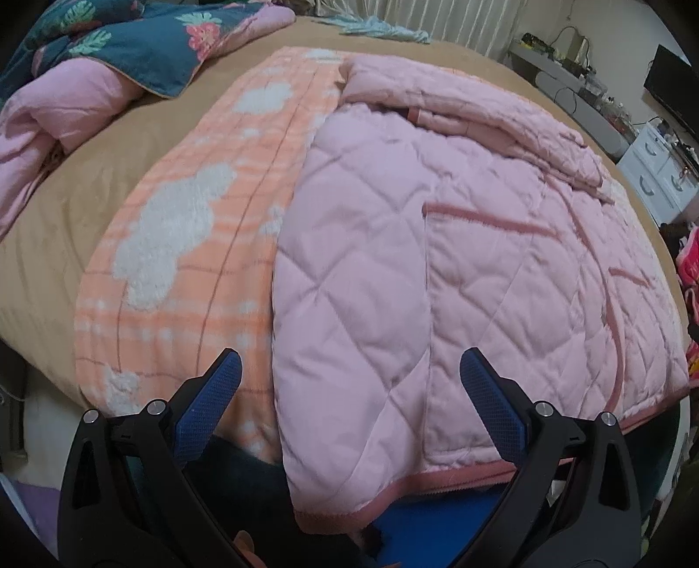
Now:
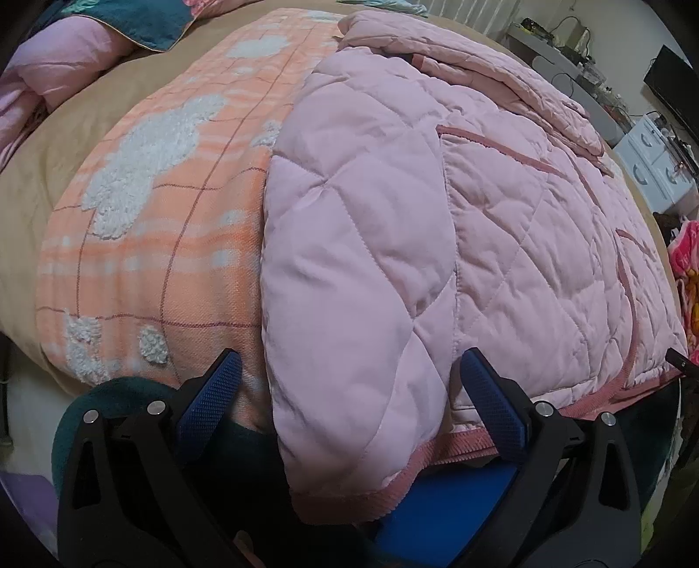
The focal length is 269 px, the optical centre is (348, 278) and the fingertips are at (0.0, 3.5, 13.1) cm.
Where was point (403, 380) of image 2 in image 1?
[375, 438]
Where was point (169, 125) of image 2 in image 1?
[185, 198]
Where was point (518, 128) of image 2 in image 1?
[509, 182]
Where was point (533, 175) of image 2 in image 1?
[514, 243]
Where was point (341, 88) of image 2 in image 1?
[336, 172]
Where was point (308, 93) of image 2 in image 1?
[307, 178]
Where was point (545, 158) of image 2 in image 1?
[535, 211]
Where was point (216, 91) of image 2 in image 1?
[225, 160]
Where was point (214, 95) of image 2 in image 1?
[223, 165]
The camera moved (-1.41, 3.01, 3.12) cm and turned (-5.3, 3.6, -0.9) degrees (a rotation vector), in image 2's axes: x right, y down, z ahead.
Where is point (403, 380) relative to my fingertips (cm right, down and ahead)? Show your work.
Same point in image 1: (375, 438)
Lens distortion: large, but it mostly cancels out here
With the camera's turn undone = (375, 438) rotated by (5.3, -3.6, 0.9) degrees = (355, 406)
Disparity in x = 355 - 403 = -48 px
Pixels from centre = 355 - 348 = 7 px
Depth = (focal length * move right - pixels from centre * move ahead) / disparity = (269 * (-1.41) - 7 * 3.12) / (-48) = (-379.29 - 21.84) / (-48) = -401.13 / (-48) = 8.4 cm
Right of the camera ~ 1.8 cm
Down from the camera ~ 3.4 cm
From the fingertips = (right, down, depth) - fingertips = (1.8, 3.4, 8.4) - (0.0, 3.5, 13.1) = (1.8, -0.1, -4.7) cm
If I closed now, would that point be between the fingertips? maybe
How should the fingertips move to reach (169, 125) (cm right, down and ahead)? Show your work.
Same point in image 1: (185, 198)
Lens distortion: too large to triangulate
Depth ~ 15.2 cm
Right of the camera ~ -14.2 cm
Down from the camera ~ -12.1 cm
From the fingertips = (right, down, depth) - fingertips = (-14.2, -12.1, 15.2) - (0.0, 3.5, 13.1) = (-14.2, -15.6, 2.1) cm
If I closed now, would that point be between the fingertips? no
